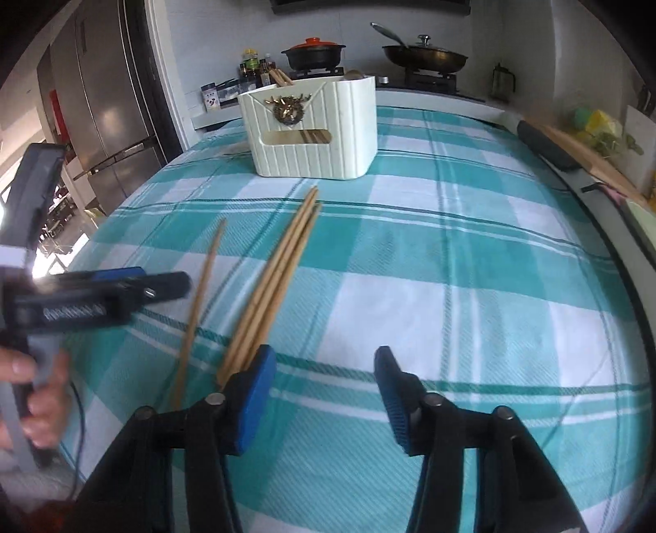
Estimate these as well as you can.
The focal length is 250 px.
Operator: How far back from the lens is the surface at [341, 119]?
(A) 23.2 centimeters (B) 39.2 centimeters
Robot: A
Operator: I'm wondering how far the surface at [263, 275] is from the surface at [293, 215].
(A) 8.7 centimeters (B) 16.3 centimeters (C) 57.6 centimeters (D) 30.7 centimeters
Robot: A
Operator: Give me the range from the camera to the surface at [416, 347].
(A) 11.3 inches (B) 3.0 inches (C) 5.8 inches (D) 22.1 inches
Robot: C
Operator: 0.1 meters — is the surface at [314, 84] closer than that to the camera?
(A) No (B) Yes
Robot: A
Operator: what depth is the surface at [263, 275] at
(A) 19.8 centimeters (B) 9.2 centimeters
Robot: A
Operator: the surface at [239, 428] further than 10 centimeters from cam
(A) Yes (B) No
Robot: B
